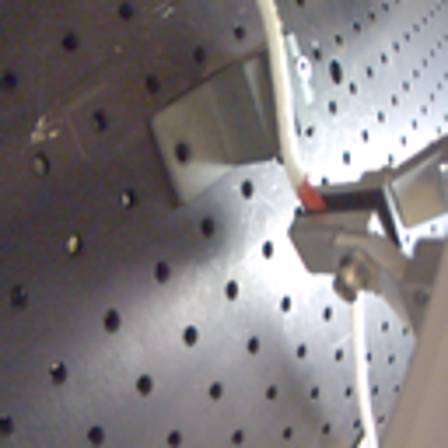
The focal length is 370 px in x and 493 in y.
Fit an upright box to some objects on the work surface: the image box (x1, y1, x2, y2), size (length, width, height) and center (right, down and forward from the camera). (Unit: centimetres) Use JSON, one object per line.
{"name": "metal bracket", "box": [154, 52, 276, 203], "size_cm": [4.0, 3.0, 3.0], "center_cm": [-0.2, -2.7, 14.2]}

